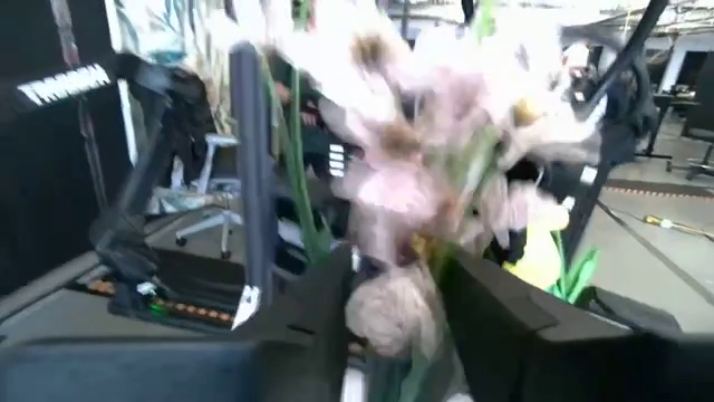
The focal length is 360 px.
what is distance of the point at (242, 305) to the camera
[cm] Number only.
49.5
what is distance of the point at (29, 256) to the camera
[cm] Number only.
199.7
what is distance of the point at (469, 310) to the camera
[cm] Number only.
8.1
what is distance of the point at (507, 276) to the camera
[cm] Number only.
8.0
